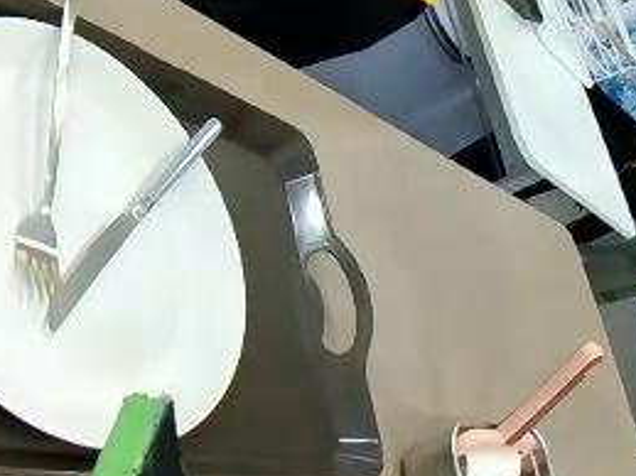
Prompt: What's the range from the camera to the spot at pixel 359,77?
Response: ~109.5 inches

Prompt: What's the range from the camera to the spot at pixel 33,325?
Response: ~17.4 inches

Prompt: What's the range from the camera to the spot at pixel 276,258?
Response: ~26.0 inches

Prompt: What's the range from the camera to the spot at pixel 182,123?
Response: ~24.7 inches

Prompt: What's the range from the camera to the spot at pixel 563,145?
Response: ~63.8 inches

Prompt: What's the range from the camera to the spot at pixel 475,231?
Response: ~39.7 inches

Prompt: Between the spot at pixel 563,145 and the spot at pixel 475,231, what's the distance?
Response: ~27.3 inches

